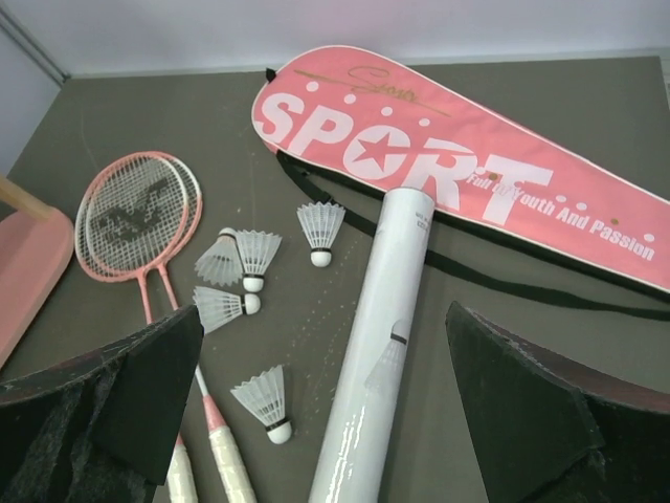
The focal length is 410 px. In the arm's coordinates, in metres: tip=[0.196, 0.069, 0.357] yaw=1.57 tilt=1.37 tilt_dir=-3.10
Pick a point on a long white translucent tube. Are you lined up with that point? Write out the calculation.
Long white translucent tube: at (348, 477)
Spot straight below the gripper: (391, 416)
Offset right in the image ≈ -0.043 m
Offset up in the image ≈ -0.054 m
Image right, in the arm's axes = (cos(yaw), sin(yaw)) = (cos(1.57), sin(1.57)) = (0.001, 1.000)
Image up, in the arm's axes = (-sin(yaw), cos(yaw)) = (-1.000, 0.001)
Move = offset right × image right + offset up × image up = -0.043 × (0.001, 1.000) + (-0.054) × (-1.000, 0.001) = (0.054, -0.043) m
Goal = tip + move = (0.196, 0.069) + (0.054, -0.043) = (0.250, 0.026) m
Distance to move = √(0.054² + (-0.043)²) = 0.069 m
Lined up (within 0.02 m)? 0.069 ≥ 0.02, so no
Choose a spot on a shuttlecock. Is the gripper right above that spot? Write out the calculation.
Shuttlecock: at (262, 393)
Spot straight below the gripper: (391, 416)
Offset right in the image ≈ -0.141 m
Offset up in the image ≈ 0.028 m
Image right, in the arm's axes = (cos(yaw), sin(yaw)) = (cos(1.57), sin(1.57)) = (0.001, 1.000)
Image up, in the arm's axes = (-sin(yaw), cos(yaw)) = (-1.000, 0.001)
Move = offset right × image right + offset up × image up = -0.141 × (0.001, 1.000) + 0.028 × (-1.000, 0.001) = (-0.028, -0.141) m
Goal = tip + move = (0.196, 0.069) + (-0.028, -0.141) = (0.168, -0.072) m
Distance to move = √((-0.028)² + (-0.141)²) = 0.144 m
Lined up (within 0.02 m)? 0.144 ≥ 0.02, so no
